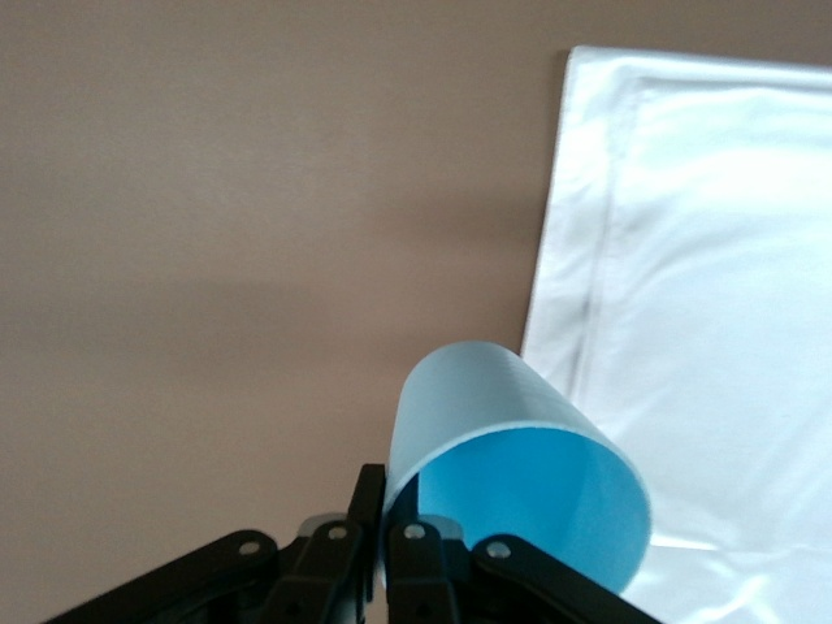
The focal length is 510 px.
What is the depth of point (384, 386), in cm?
37.9
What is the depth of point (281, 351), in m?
0.372
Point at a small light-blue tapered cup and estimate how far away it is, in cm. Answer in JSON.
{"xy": [507, 460], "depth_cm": 21.3}
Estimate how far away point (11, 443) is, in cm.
38.6
